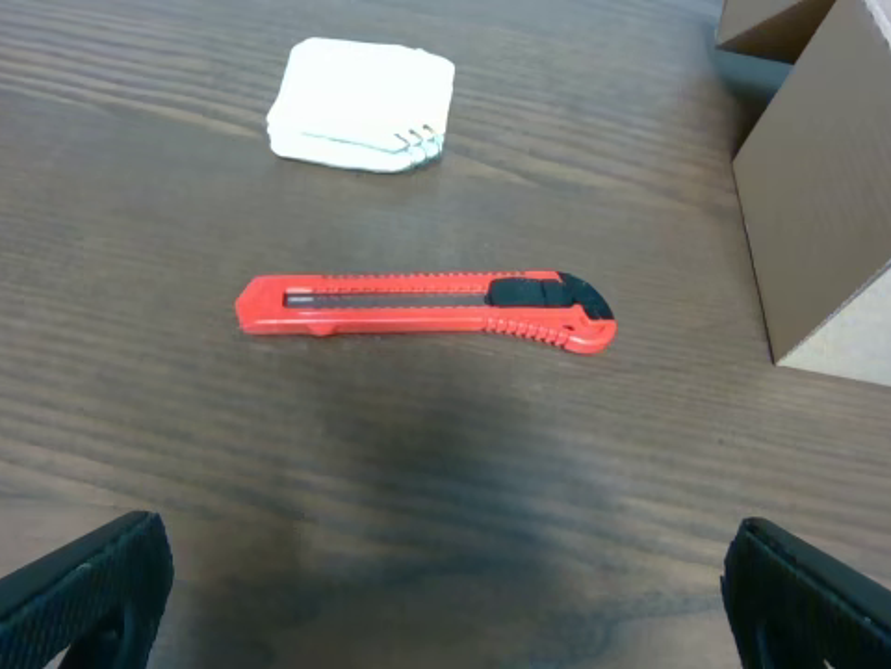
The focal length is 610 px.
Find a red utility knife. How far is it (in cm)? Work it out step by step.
Position in the image: (537, 305)
Opposite edges: (242, 293), (611, 314)
Size in pixels = √((611 − 242)² + (314 − 293)²) = 370 px
Actual size ≈ 14.4 cm
Distance from the camera = focal length × actual size ÷ size in pixels = 610 × 14.4 ÷ 370 = 23.7 cm
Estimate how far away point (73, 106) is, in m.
0.282
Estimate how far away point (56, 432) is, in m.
0.197
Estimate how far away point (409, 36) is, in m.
0.354
